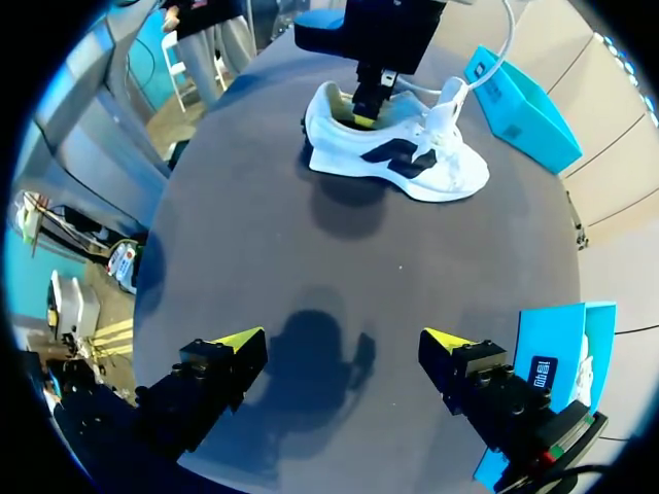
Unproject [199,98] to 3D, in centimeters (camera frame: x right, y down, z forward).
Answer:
(-134.8, -144.0, 127.7)

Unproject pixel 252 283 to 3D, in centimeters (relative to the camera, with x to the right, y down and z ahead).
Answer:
(-11.4, 3.8, 25.2)

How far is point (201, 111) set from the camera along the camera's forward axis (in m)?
1.236

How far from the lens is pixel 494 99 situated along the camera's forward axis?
34.4 centimetres

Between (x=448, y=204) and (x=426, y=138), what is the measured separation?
0.409 ft

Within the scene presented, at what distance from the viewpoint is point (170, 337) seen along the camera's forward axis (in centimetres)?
21.8

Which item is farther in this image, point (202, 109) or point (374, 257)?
point (202, 109)

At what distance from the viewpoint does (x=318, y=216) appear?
0.282 m

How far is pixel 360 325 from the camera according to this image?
254mm

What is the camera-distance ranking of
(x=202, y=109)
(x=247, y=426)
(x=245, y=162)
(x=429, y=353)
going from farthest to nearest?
(x=202, y=109) → (x=245, y=162) → (x=247, y=426) → (x=429, y=353)

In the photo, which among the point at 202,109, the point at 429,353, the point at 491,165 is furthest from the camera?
the point at 202,109

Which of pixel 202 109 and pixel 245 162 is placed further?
pixel 202 109

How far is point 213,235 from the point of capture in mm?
261

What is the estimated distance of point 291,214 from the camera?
0.915 feet

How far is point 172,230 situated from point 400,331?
0.361 m

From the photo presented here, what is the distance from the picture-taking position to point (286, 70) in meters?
0.365

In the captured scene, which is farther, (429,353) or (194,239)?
(194,239)

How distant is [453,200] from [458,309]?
0.171 metres

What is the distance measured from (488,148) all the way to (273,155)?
1.446 feet

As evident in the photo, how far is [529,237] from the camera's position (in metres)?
0.317

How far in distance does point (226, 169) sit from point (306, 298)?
23.6cm

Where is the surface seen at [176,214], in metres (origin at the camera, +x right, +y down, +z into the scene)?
(-0.262, -0.060, 0.261)

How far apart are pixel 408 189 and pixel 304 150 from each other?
0.552 ft
